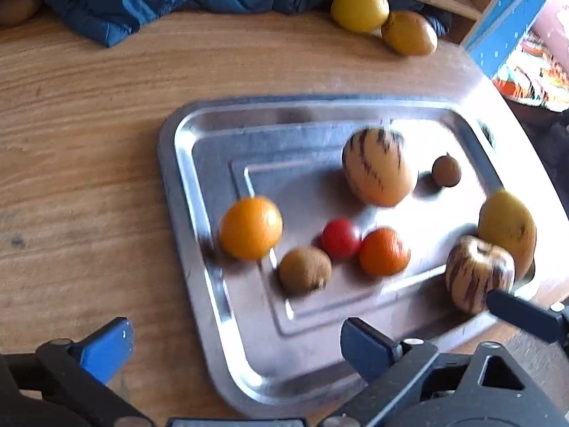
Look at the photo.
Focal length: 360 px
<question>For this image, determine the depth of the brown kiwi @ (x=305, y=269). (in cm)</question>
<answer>19.0 cm</answer>
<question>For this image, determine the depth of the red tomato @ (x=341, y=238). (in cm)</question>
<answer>20.8 cm</answer>
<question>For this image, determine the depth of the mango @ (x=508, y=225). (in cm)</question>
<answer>20.8 cm</answer>
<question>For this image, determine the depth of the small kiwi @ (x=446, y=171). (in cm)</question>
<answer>24.9 cm</answer>
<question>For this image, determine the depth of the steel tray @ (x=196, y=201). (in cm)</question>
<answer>21.2 cm</answer>
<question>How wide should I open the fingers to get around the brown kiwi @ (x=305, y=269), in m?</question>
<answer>0.030 m</answer>
